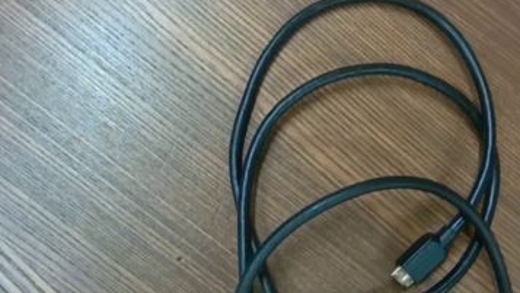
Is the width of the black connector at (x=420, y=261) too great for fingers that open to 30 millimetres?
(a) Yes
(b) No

b

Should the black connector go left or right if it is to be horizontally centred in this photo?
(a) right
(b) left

b

